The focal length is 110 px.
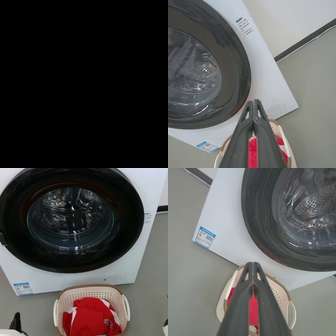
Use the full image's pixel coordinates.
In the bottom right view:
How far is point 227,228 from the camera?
1.427 ft

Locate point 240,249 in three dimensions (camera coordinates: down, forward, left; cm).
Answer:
(-1.3, 48.9, 4.8)

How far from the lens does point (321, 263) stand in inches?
15.72

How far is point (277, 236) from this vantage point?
0.38 metres

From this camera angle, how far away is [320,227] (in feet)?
1.27

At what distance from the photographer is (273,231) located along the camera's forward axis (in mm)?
374

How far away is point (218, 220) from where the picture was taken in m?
0.42

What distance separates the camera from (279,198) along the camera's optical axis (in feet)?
1.01

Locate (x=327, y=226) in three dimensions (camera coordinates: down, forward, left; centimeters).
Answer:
(-8.6, 38.0, -25.5)

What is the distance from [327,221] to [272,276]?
32.4cm

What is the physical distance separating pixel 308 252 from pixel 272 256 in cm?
13.0

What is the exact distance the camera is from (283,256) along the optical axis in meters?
0.42

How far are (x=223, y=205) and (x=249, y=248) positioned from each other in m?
0.18

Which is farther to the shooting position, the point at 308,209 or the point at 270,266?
the point at 270,266

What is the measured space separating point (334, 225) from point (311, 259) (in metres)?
0.14

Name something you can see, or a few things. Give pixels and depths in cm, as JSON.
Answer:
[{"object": "basket", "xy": [279, 291], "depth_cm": 53.6}]
